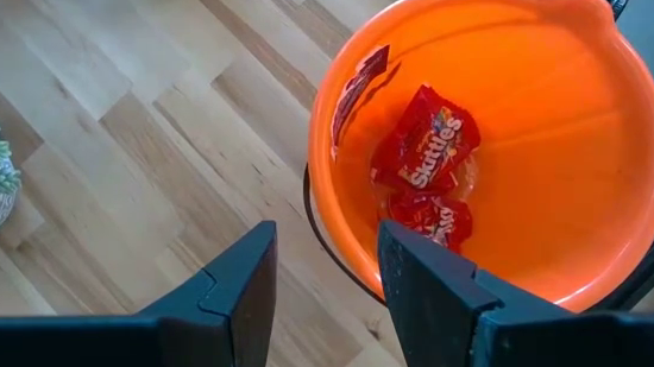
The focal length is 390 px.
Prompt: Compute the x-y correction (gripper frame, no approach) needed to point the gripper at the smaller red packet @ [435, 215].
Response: Move the gripper 0.090 m right and 0.074 m down.

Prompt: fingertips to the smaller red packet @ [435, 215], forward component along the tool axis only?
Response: 0.156 m.

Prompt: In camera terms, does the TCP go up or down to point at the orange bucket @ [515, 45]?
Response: Direction: up.

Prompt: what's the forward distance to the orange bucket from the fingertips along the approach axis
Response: 0.124 m forward.

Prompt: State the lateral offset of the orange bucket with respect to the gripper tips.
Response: 0.109 m right, roughly.

